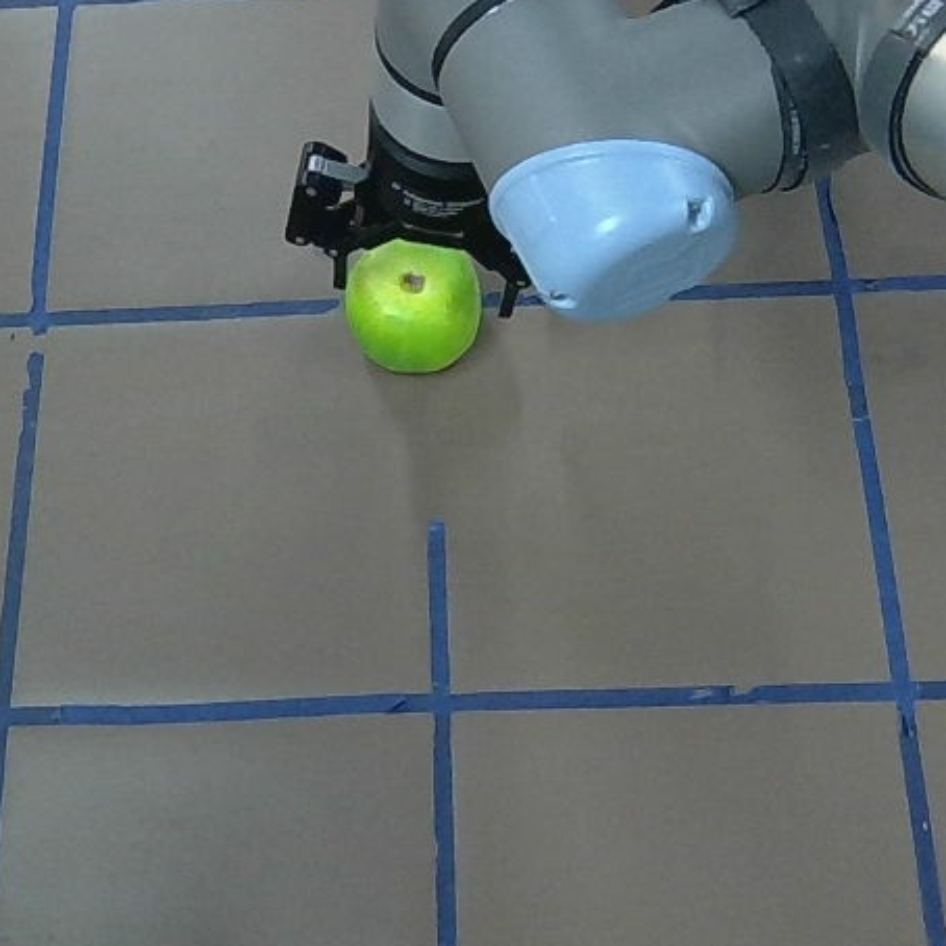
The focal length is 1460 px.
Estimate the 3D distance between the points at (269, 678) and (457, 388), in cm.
19.9
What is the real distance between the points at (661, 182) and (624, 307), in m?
0.060
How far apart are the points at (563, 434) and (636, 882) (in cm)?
24.4
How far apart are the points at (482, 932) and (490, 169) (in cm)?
42.1
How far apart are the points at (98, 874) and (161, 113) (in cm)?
46.5
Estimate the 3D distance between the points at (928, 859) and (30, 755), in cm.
47.3
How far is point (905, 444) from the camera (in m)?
0.833
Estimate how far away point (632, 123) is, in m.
0.494
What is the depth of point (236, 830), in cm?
76.6
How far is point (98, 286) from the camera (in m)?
0.902
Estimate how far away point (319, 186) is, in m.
0.719
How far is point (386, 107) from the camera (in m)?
0.634
